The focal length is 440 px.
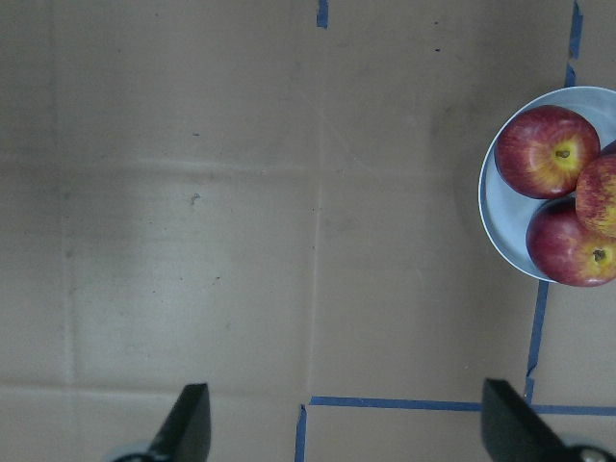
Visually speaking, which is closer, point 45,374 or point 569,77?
point 569,77

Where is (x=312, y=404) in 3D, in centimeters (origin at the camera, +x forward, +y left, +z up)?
(46.4, 0.2, -18.5)

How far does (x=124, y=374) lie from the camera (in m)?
0.458

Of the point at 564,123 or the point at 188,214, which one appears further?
the point at 188,214

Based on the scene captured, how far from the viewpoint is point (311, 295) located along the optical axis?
1.464 feet

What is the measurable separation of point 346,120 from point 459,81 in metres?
0.112

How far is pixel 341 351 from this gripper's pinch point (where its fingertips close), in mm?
304

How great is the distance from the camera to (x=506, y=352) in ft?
1.497

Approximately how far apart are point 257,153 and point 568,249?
0.287m

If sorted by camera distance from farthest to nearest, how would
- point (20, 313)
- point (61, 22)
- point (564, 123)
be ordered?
point (20, 313) > point (61, 22) > point (564, 123)

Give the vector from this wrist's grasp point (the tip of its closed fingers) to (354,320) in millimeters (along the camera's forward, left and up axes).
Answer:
(291, -30, -34)

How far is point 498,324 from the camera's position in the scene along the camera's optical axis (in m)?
0.451

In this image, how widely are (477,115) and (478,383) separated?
0.892ft

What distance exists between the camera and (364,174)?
0.428 m

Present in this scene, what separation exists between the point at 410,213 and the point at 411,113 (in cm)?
9.5

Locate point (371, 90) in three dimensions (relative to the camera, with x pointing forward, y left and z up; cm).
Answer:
(41.6, -5.3, 12.8)

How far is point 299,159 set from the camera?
42.6 centimetres

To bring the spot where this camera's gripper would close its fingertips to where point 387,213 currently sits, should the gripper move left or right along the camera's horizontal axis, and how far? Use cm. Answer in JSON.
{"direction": "right", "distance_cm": 6.1}

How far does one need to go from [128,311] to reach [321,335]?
7.74 inches

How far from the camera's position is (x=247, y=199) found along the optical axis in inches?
16.98

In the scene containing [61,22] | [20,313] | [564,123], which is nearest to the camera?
[564,123]

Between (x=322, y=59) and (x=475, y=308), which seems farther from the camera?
(x=475, y=308)

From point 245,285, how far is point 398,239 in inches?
6.24

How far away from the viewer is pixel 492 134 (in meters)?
0.422

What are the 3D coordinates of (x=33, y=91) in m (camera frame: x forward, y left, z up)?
(0.415, 0.263, 0.128)

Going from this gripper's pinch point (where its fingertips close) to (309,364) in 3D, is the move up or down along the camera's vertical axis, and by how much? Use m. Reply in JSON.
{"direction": "down", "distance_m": 0.080}

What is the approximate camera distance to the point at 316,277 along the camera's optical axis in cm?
44.3
